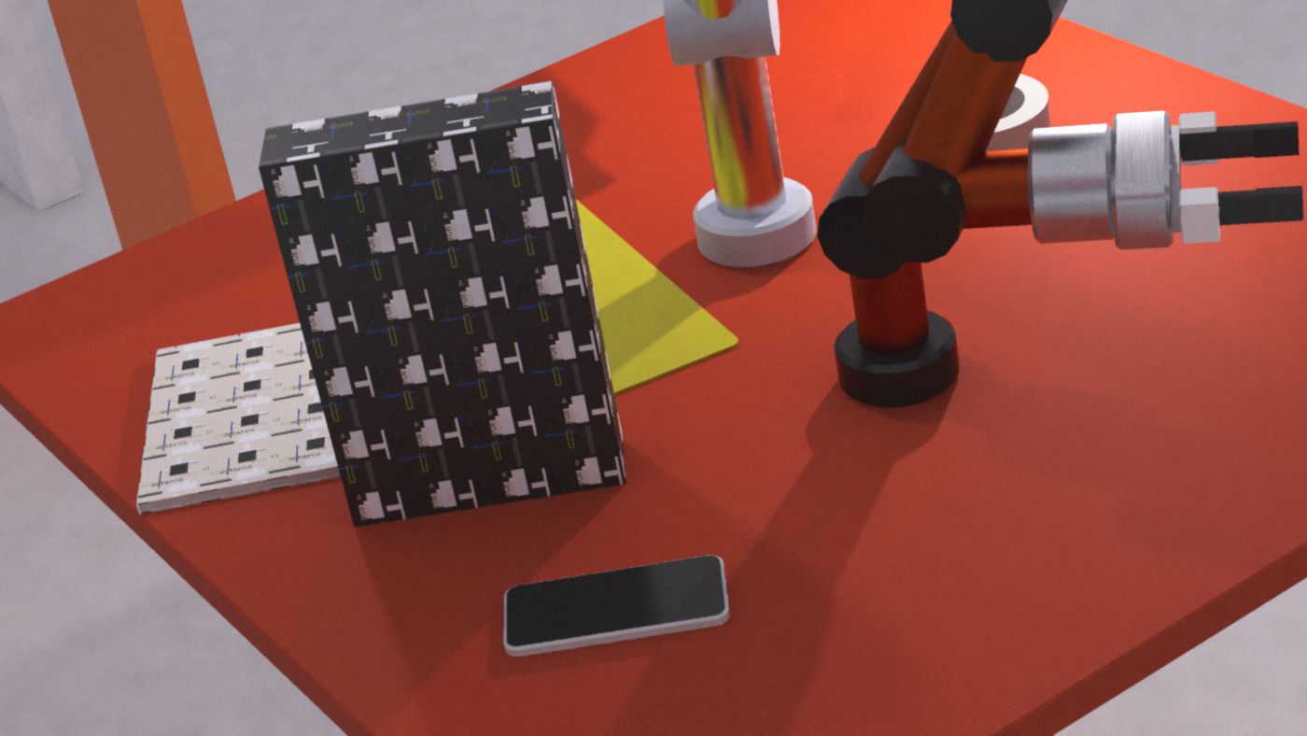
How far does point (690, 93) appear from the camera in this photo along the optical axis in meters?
2.321

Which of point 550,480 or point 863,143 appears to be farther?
point 863,143

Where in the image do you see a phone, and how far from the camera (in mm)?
[615,606], 1678 mm

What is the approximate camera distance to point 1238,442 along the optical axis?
1.737 metres

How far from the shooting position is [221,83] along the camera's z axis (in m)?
4.702

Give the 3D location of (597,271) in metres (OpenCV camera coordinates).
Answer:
(-0.044, -0.076, 2.068)

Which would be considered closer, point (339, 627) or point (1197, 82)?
point (339, 627)

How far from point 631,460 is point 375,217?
26.8 centimetres

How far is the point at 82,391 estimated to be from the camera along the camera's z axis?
6.696 ft

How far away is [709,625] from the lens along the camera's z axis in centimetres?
165.5

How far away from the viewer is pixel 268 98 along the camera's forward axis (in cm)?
461.4

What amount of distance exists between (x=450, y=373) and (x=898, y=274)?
12.28 inches

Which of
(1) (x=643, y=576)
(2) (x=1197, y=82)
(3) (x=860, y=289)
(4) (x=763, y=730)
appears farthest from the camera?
(2) (x=1197, y=82)

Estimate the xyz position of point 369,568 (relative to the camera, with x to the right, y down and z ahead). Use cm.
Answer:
(-19.1, 13.4, 177.4)

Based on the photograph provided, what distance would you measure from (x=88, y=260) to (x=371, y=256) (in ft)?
8.476

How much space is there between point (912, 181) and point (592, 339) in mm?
237

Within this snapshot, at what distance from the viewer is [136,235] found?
12.726 feet

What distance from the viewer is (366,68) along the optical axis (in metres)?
4.656
